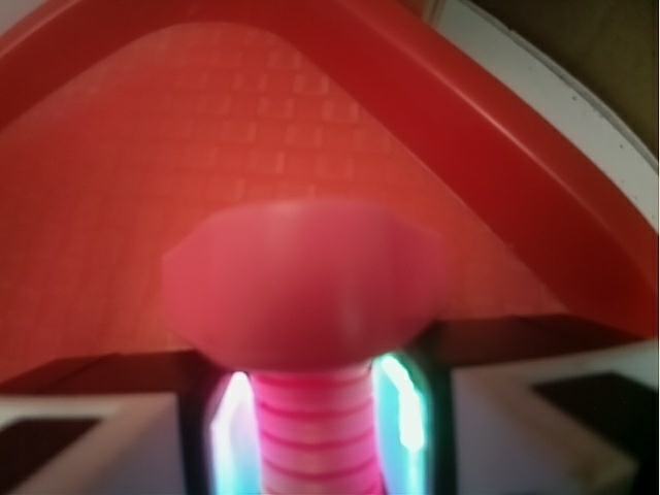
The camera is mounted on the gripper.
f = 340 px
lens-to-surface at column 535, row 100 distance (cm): 8
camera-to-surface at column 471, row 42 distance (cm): 9
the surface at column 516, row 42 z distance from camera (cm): 9
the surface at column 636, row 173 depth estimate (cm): 8
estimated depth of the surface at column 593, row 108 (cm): 9
